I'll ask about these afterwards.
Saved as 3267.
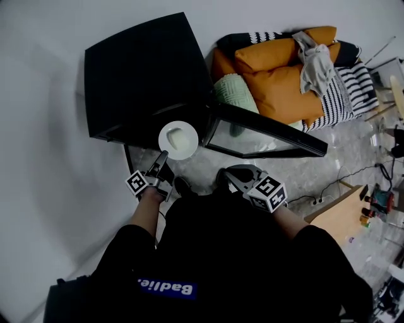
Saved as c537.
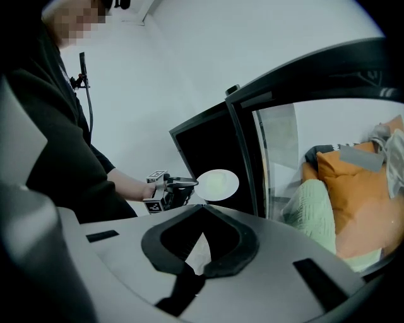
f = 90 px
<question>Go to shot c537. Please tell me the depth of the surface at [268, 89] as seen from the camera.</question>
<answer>Roughly 84 mm.</answer>
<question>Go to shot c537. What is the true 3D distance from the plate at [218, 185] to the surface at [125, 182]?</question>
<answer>Roughly 313 mm.</answer>
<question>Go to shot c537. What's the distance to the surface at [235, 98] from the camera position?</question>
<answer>Roughly 139 mm.</answer>
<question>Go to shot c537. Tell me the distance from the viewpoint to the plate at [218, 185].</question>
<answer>Roughly 310 mm.</answer>
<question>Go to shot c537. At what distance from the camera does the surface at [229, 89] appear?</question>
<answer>Roughly 162 mm.</answer>
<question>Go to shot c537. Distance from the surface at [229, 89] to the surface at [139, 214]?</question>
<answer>Roughly 924 mm.</answer>
